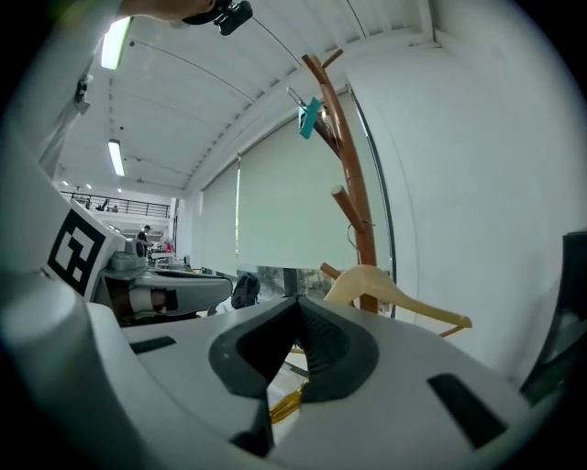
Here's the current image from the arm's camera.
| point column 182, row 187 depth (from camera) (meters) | 3.58 |
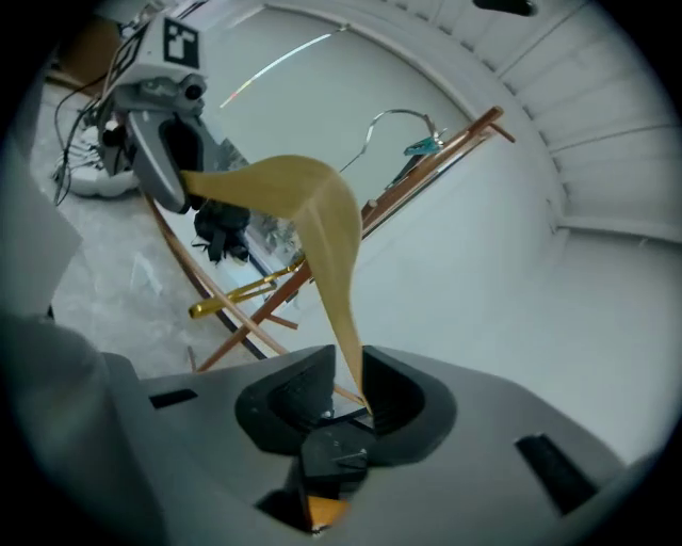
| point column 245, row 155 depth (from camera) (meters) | 1.04 |
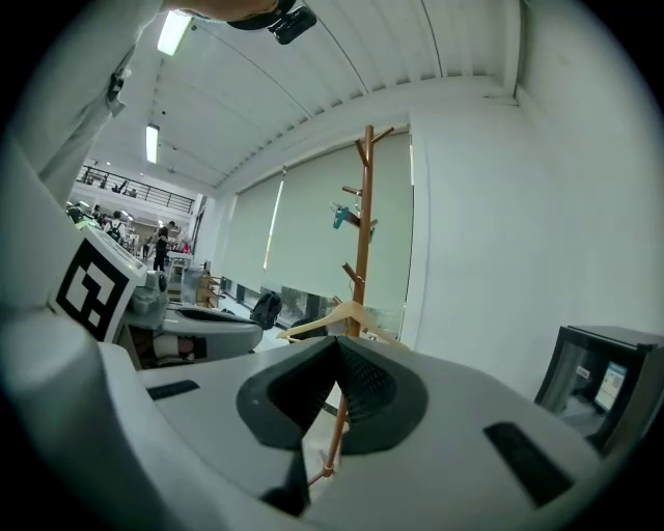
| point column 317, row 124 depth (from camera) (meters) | 1.53 |
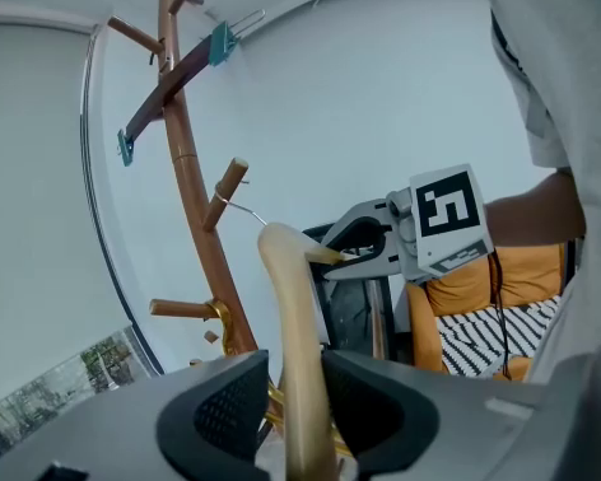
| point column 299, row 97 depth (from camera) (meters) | 1.24 |
